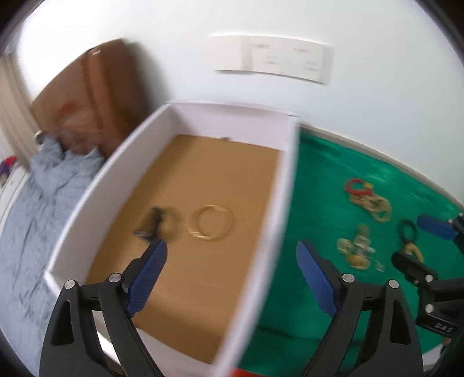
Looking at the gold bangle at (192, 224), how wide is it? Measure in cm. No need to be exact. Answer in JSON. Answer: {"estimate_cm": 8}
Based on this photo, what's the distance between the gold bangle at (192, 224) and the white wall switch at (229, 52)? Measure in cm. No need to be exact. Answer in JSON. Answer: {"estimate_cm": 37}
